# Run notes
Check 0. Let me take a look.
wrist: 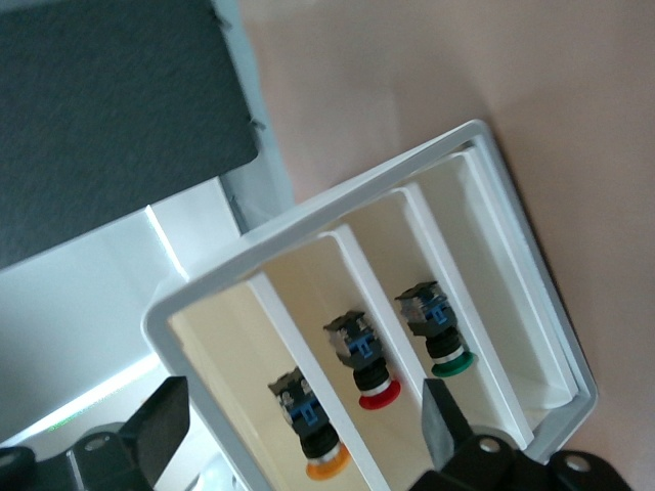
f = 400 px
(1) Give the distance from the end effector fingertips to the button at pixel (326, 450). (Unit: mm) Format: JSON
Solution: {"answer_mm": 155}
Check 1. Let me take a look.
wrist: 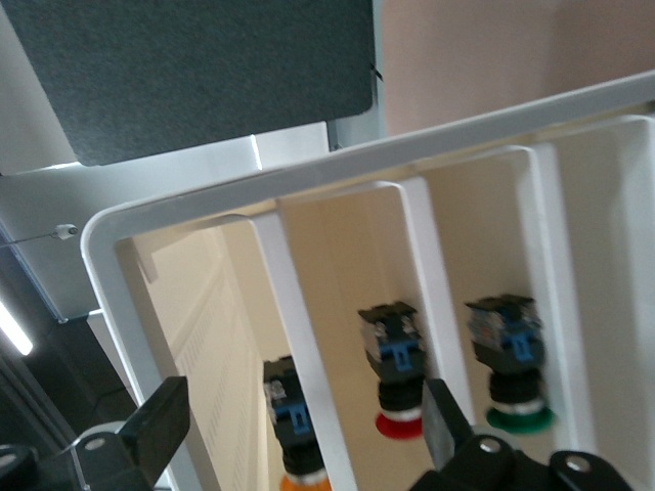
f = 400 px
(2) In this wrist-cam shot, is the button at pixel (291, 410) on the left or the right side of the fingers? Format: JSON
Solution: {"answer": "left"}
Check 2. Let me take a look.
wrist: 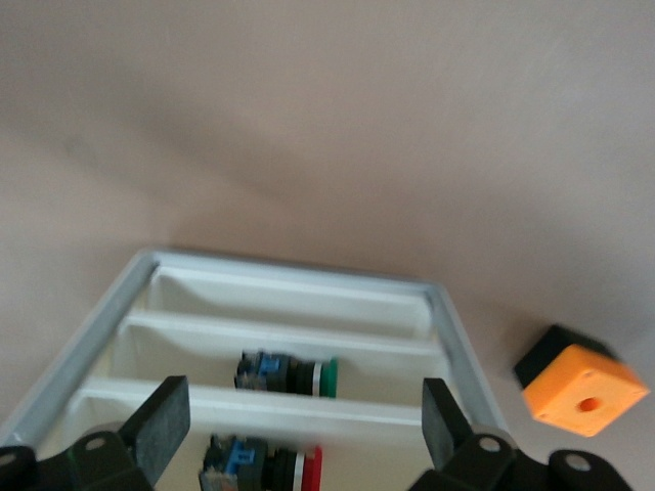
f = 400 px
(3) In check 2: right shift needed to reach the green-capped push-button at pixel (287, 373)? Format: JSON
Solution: {"answer": false}
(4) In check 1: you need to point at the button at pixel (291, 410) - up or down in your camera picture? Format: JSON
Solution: {"answer": "down"}
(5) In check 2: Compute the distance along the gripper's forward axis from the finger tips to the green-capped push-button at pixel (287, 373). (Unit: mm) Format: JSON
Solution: {"answer_mm": 139}
